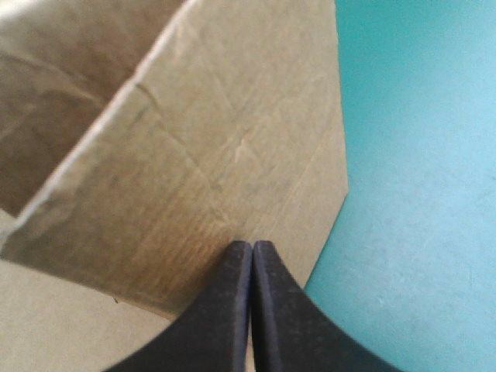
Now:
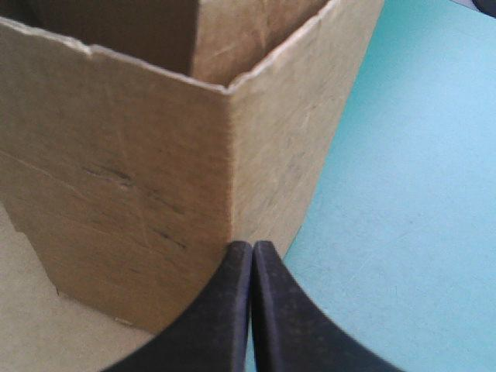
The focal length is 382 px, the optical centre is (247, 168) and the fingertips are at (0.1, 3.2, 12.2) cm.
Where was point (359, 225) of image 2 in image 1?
[422, 191]
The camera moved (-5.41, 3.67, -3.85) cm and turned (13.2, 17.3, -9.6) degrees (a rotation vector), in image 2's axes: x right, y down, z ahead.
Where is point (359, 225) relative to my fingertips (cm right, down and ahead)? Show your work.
Same point in image 1: (422, 191)
Lens distortion: small
Corrected for the turn = (422, 191) rotated by (-13.2, -17.3, 9.6) degrees = (288, 295)
Shift in x = 288 - 359 = -71 px
Pixels from centre = 288 - 247 = 41 px
Depth = (focal length · move right - pixels from centre · move ahead) / shift = (382 · (-5.41) - 41 · (-3.85)) / (-71) = (-2066.62 - (-157.85)) / (-71) = -1908.77 / (-71) = 26.9 cm
Right of the camera = (x - centre x) · depth / focal length = (359 - 247) · 26.9 / 382 = 7.9 cm
Down from the camera = (y - centre y) · depth / focal length = (225 - 168) · 26.9 / 382 = 4.0 cm
Offset = (right, down, depth) - fingertips = (7.9, 4.0, 26.9) - (0.1, 3.2, 12.2) = (7.8, 0.8, 14.7) cm
Between the fingers? no
